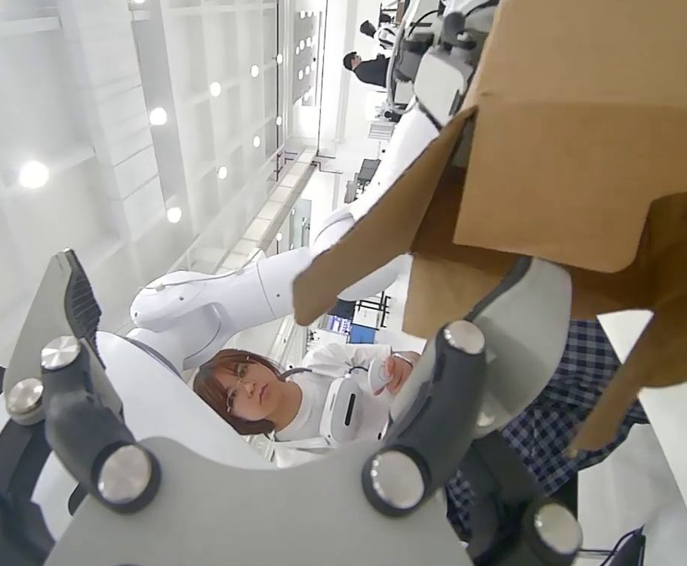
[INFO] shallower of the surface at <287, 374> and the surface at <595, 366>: The surface at <595, 366>.
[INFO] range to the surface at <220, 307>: 50.8 cm.
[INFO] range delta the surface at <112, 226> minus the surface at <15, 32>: 154.2 cm.
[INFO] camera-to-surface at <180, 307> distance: 47.3 cm.
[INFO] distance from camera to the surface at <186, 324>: 48.3 cm.
